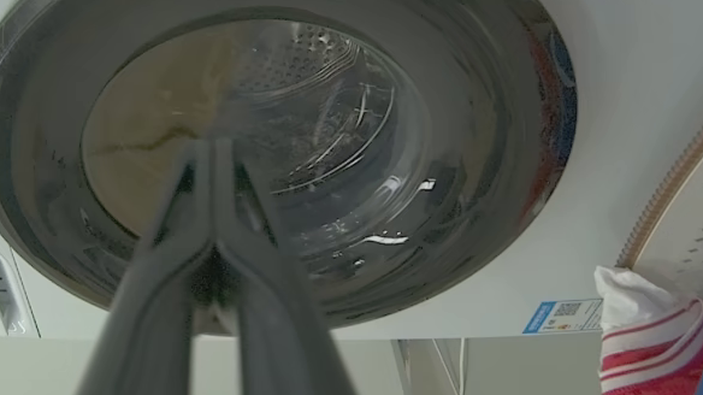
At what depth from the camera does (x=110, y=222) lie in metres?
0.539

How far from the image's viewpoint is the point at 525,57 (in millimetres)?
438

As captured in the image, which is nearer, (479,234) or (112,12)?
(112,12)

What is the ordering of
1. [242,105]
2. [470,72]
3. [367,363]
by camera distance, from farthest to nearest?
[367,363], [242,105], [470,72]

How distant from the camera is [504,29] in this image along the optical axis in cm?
41.8

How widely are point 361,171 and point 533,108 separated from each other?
195 mm

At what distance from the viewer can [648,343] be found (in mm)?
613

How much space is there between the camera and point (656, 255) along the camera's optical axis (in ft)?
1.991

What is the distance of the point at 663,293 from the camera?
0.621m

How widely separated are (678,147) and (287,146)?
0.351 metres

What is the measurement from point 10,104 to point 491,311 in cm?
58.4

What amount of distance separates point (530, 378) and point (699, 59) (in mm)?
727

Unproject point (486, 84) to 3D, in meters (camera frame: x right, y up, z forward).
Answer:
(0.094, 0.082, 0.457)

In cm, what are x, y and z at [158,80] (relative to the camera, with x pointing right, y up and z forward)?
(-15.6, 9.5, 46.1)

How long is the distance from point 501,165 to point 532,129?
1.68 inches

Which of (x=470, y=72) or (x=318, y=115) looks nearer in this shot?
(x=470, y=72)

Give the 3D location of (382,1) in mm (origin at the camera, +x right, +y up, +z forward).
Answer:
(20, 128, 393)

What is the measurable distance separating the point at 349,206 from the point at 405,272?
3.26 inches

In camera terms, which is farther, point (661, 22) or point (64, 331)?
point (64, 331)

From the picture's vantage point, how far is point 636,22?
0.496 meters

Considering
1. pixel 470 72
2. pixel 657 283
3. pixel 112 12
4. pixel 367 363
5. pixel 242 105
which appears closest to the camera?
pixel 112 12

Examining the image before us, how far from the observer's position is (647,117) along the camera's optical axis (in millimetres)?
574

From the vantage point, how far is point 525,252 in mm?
687
